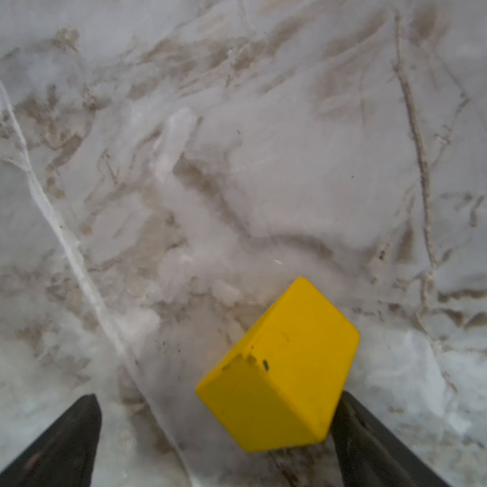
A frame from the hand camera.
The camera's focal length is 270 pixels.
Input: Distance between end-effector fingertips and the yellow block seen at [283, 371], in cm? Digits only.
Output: 3.3
